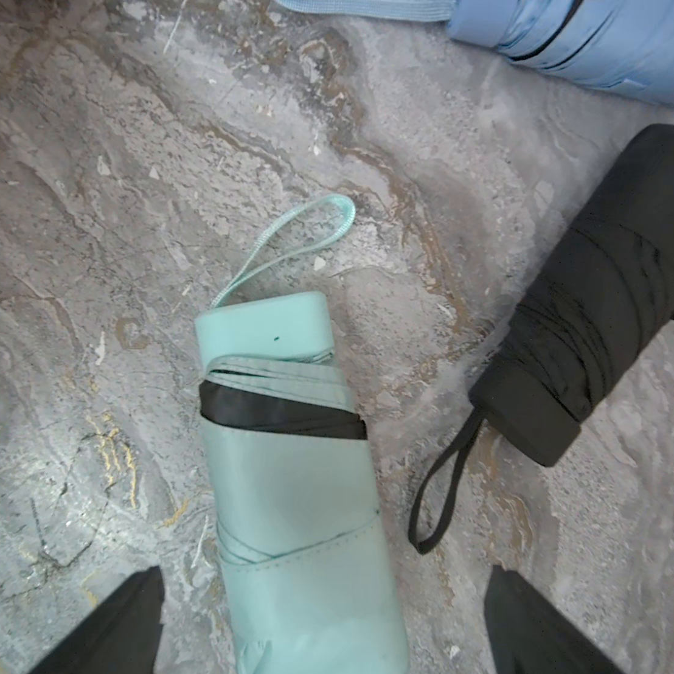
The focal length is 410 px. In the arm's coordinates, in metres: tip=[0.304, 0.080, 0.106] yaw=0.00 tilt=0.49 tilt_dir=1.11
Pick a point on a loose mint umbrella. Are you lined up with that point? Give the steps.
Loose mint umbrella: pixel (304, 536)
Going straight down, the gripper lands at: (293, 498)
Offset right in the picture ≈ 0.004 m
Offset up in the picture ≈ -0.014 m
Picture right, in the arm's axes = (cos(yaw), sin(yaw)) = (cos(0.00), sin(0.00)) = (1.000, 0.000)
Picture up, in the arm's axes = (-sin(yaw), cos(yaw)) = (0.000, 1.000)
Move = offset right · picture right + offset up · picture up = 0.004 · (1.000, 0.000) + (-0.014) · (0.000, 1.000) = (0.004, -0.014) m
New position = tip + move = (0.304, 0.080) + (0.004, -0.014) = (0.308, 0.066) m
Distance to move = √(0.004² + (-0.014)²) = 0.015 m
Lined up (within 0.02 m)? 0.015 < 0.02, so yes
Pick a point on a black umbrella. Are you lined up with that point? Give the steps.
Black umbrella: pixel (614, 304)
Going straight down, the gripper lands at: (293, 498)
Offset right in the picture ≈ 0.146 m
Offset up in the picture ≈ 0.073 m
Picture right, in the arm's axes = (cos(yaw), sin(yaw)) = (cos(0.00), sin(0.00)) = (1.000, 0.000)
Picture up, in the arm's axes = (-sin(yaw), cos(yaw)) = (0.000, 1.000)
Move = offset right · picture right + offset up · picture up = 0.146 · (1.000, 0.000) + 0.073 · (0.000, 1.000) = (0.146, 0.073) m
New position = tip + move = (0.304, 0.080) + (0.146, 0.073) = (0.450, 0.153) m
Distance to move = √(0.146² + 0.073²) = 0.163 m
Lined up (within 0.02 m)? 0.163 ≥ 0.02, so no
